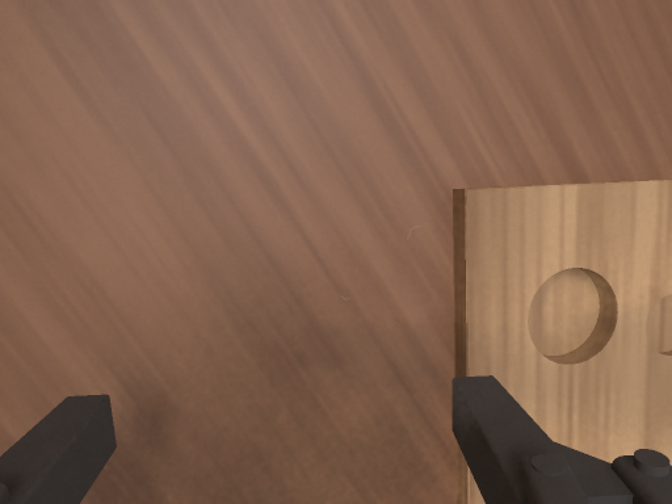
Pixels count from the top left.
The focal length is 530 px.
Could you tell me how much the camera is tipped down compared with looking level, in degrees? 78
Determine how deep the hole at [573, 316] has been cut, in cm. 0.9
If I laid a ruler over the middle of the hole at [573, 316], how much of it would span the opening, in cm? 3.2
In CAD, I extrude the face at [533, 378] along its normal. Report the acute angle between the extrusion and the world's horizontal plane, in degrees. 90
